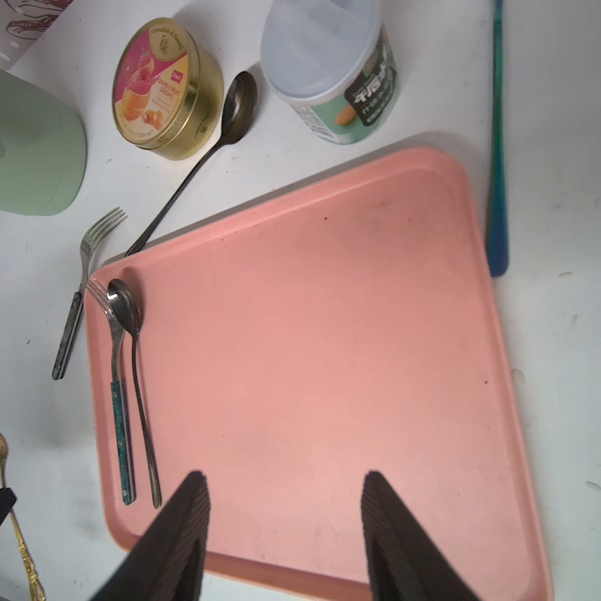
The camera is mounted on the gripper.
you're the gripper. is the gold tin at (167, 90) less than 14 cm from your fingertips?
No

Please give the three-axis offset from the jaws to the spoon at (243, 90).
3.3 cm to the left, 10.5 cm up and 23.6 cm forward.

distance gripper fingertips→the pink tray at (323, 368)?
Around 15.5 cm to the pink tray.

